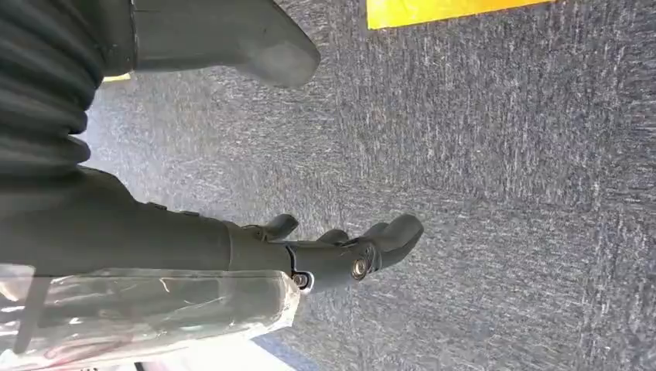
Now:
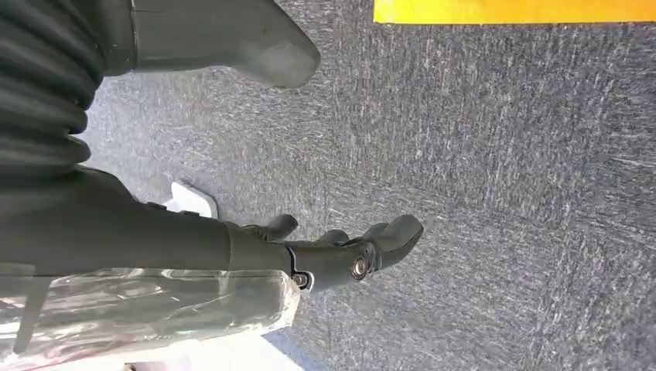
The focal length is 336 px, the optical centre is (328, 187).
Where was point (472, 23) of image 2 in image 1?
[467, 14]
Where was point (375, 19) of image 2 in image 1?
[370, 26]
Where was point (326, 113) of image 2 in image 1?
[331, 126]
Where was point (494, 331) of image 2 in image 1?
[537, 331]
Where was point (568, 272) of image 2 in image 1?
[609, 256]
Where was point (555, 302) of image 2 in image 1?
[599, 291]
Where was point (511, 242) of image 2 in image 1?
[541, 232]
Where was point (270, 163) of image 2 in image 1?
[281, 184]
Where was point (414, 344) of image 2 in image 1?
[451, 356]
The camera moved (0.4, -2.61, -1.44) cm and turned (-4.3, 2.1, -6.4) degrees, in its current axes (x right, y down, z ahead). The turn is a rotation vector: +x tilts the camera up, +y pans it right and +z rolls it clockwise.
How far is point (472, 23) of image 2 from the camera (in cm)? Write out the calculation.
In image 1: (467, 14)
Lens distortion: small
Without the rotation = (467, 14) rotated by (4.3, -2.1, 6.4) degrees = (478, 1)
Parallax in y = 1 - 23 = -22 px
Pixels from centre = 1 - 187 = -186 px
Depth = (focal length · move down - pixels from centre · move ahead) / parallax = (336 · (-2.61) - (-186) · (-1.44)) / (-22) = (-876.96 - 267.84) / (-22) = -1144.8 / (-22) = 52.0 cm
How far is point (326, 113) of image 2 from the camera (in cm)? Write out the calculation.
In image 1: (331, 126)
Lens distortion: small
Without the rotation = (331, 126) rotated by (4.3, -2.1, 6.4) degrees = (327, 100)
Parallax in y = 100 - 113 = -13 px
Pixels from centre = 100 - 187 = -87 px
Depth = (focal length · move down - pixels from centre · move ahead) / parallax = (336 · (-2.61) - (-87) · (-1.44)) / (-13) = (-876.96 - 125.28) / (-13) = -1002.24 / (-13) = 77.1 cm
